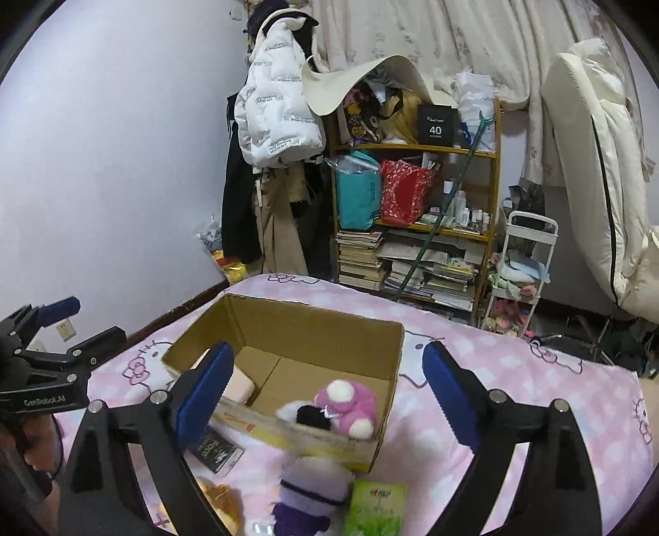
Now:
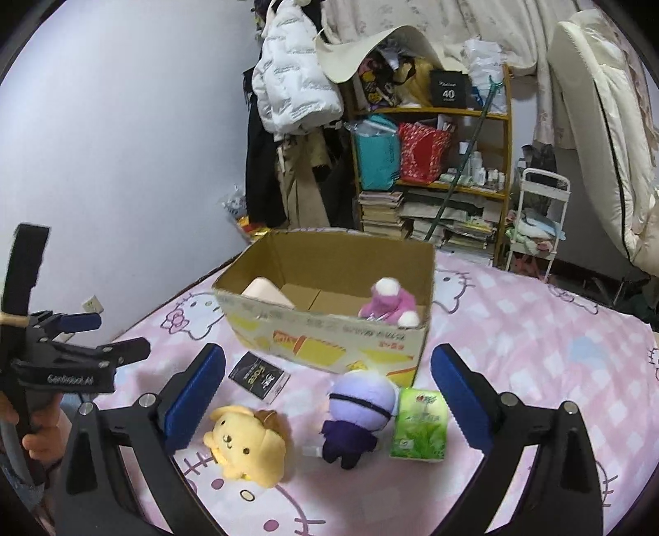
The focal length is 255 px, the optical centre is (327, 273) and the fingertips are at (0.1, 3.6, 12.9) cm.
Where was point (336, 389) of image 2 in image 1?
[287, 477]
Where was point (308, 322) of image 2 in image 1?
[255, 417]
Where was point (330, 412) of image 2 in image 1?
[281, 498]
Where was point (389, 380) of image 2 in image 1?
[343, 469]
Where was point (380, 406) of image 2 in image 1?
[330, 499]
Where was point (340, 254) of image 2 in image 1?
[302, 324]
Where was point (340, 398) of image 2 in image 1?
[290, 488]
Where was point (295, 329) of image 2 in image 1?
[244, 417]
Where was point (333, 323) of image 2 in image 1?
[280, 424]
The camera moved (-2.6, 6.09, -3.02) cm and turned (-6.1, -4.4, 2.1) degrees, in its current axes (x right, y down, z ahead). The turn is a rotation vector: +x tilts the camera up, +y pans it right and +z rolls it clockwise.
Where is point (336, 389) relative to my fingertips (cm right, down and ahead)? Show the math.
In image 1: (287, 477)
Lens distortion: too large to triangulate
Depth by eye ≈ 24.1 cm
Right of the camera ≈ 0.9 cm
Down from the camera ≈ 11.8 cm
Offset = (right, down, depth) - fingertips = (0.9, 11.8, 24.1) - (0.1, 3.6, 12.9) = (0.8, 8.2, 11.2) cm
Between the fingers? no
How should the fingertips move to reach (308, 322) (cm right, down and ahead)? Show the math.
In image 1: (255, 417)
Lens distortion: too large to triangulate
Depth by eye ≈ 24.0 cm
Right of the camera = (x - centre x) · depth / focal length = (308 - 327) · 24.0 / 255 = -1.8 cm
Down from the camera = (y - centre y) · depth / focal length = (322 - 273) · 24.0 / 255 = 4.6 cm
Offset = (right, down, depth) - fingertips = (-1.8, 4.6, 24.0) - (0.1, 3.6, 12.9) = (-1.9, 1.0, 11.1) cm
Between the fingers? no
